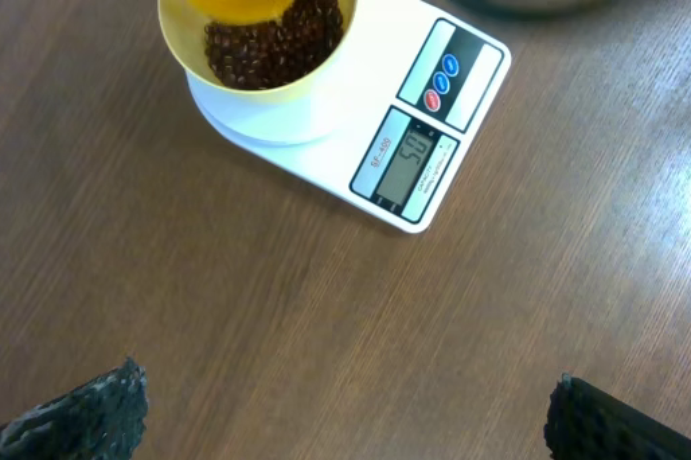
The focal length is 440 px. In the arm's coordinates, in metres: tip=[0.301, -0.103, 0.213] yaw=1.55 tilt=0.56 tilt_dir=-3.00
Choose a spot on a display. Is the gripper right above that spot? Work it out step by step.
Display: at (412, 154)
Where the gripper would land: (383, 320)
Gap right in the picture: about 0.020 m
Gap up in the picture: about 0.117 m
Picture right, in the arm's axes = (cos(yaw), sin(yaw)) = (cos(1.55), sin(1.55)) = (0.021, 1.000)
Picture up, in the arm's axes = (-sin(yaw), cos(yaw)) = (-1.000, 0.021)
Move = gap right * picture right + gap up * picture up = 0.020 * (0.021, 1.000) + 0.117 * (-1.000, 0.021) = (-0.117, 0.022) m
Target = tip + move = (0.301, -0.103) + (-0.117, 0.022) = (0.184, -0.081) m
Length of the move = sqrt((-0.117)^2 + 0.022^2) = 0.119 m
Lined up (within 0.02 m)? 0.119 >= 0.02, so no
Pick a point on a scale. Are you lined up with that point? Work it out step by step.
Scale: at (373, 136)
Where the gripper would land: (383, 320)
Gap right in the picture: about -0.008 m
Gap up in the picture: about 0.129 m
Picture right, in the arm's axes = (cos(yaw), sin(yaw)) = (cos(1.55), sin(1.55)) = (0.021, 1.000)
Picture up, in the arm's axes = (-sin(yaw), cos(yaw)) = (-1.000, 0.021)
Move = gap right * picture right + gap up * picture up = -0.008 * (0.021, 1.000) + 0.129 * (-1.000, 0.021) = (-0.129, -0.005) m
Target = tip + move = (0.301, -0.103) + (-0.129, -0.005) = (0.172, -0.108) m
Length of the move = sqrt((-0.129)^2 + (-0.005)^2) = 0.129 m
Lined up (within 0.02 m)? 0.129 >= 0.02, so no
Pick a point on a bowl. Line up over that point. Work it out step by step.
Bowl: at (184, 20)
Where the gripper would land: (383, 320)
Gap right in the picture: about -0.116 m
Gap up in the picture: about 0.181 m
Picture right, in the arm's axes = (cos(yaw), sin(yaw)) = (cos(1.55), sin(1.55)) = (0.021, 1.000)
Picture up, in the arm's axes = (-sin(yaw), cos(yaw)) = (-1.000, 0.021)
Move = gap right * picture right + gap up * picture up = -0.116 * (0.021, 1.000) + 0.181 * (-1.000, 0.021) = (-0.183, -0.112) m
Target = tip + move = (0.301, -0.103) + (-0.183, -0.112) = (0.118, -0.215) m
Length of the move = sqrt((-0.183)^2 + (-0.112)^2) = 0.215 m
Already lined up (within 0.02 m)? 0.215 >= 0.02, so no
